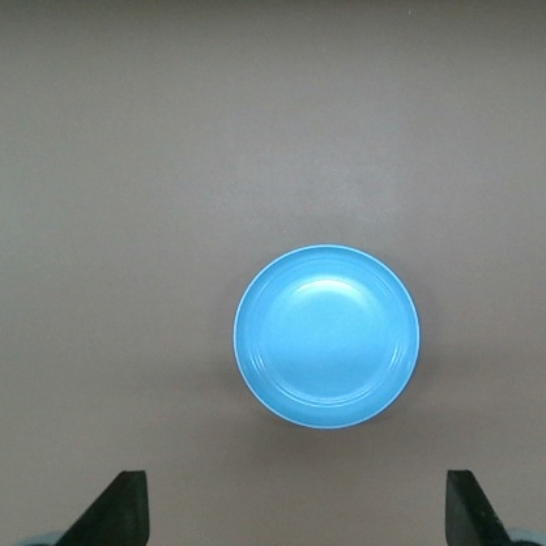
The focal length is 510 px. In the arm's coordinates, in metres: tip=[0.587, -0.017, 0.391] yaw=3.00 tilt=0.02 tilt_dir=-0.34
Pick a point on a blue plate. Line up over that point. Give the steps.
Blue plate: pixel (328, 323)
Going straight down, the gripper lands at: (327, 317)
Error right in the image ≈ 0.001 m
Error up in the image ≈ -0.007 m
Image right, in the arm's axes = (cos(yaw), sin(yaw)) = (cos(3.00), sin(3.00)) = (-0.990, 0.141)
Image up, in the arm's axes = (-sin(yaw), cos(yaw)) = (-0.141, -0.990)
Move = error right × image right + error up × image up = 0.001 × (-0.990, 0.141) + (-0.007) × (-0.141, -0.990) = (0.000, 0.007) m
Target = tip + move = (0.587, -0.017) + (0.000, 0.007) = (0.587, -0.010) m
Length of the move = √(0.000² + 0.007²) = 0.007 m
Lined up before moving (within 0.02 m)? 0.007 < 0.02, so yes
